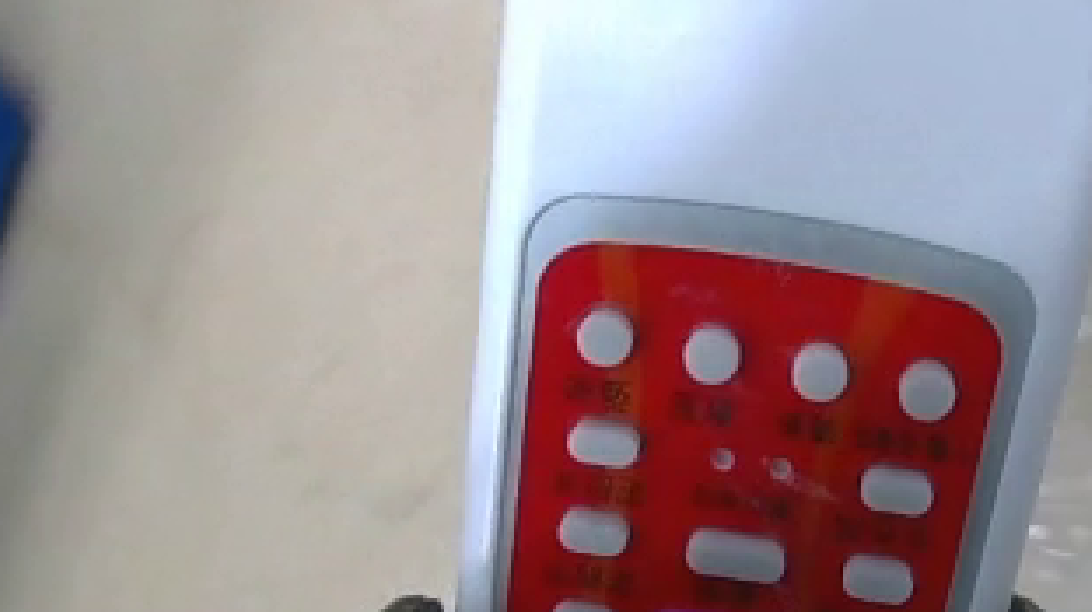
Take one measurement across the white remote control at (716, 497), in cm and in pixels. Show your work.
Real size ≈ 5.1 cm
Endpoints: (471, 462), (1022, 541)
Apparent size = sqrt((1022 - 471)^2 + (541 - 462)^2) = 557 px
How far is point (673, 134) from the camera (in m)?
0.113
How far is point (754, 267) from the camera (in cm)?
11.7
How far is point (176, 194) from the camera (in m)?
0.324
